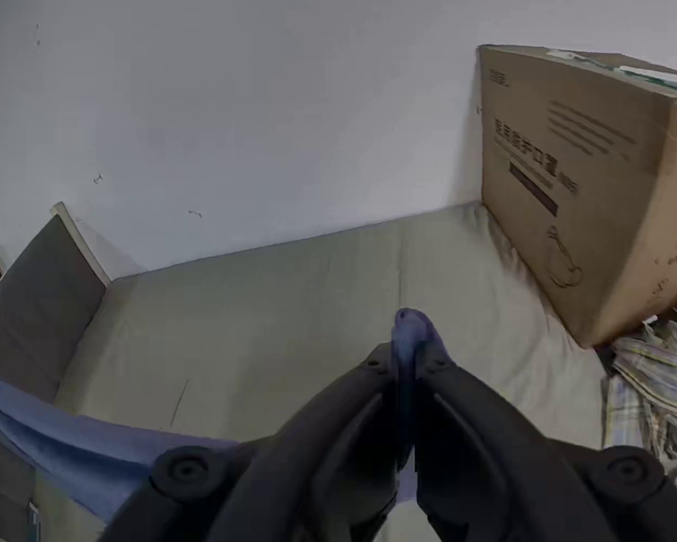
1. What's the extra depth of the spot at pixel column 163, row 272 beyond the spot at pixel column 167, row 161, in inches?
8.8
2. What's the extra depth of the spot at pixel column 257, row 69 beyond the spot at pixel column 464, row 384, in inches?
22.5
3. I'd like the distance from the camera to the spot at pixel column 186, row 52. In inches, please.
23.9
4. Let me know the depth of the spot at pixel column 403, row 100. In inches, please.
27.9
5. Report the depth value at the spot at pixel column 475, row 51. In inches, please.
23.6
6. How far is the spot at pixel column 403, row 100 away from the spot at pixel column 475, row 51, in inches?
9.6
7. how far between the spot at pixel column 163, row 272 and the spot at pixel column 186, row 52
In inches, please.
28.7
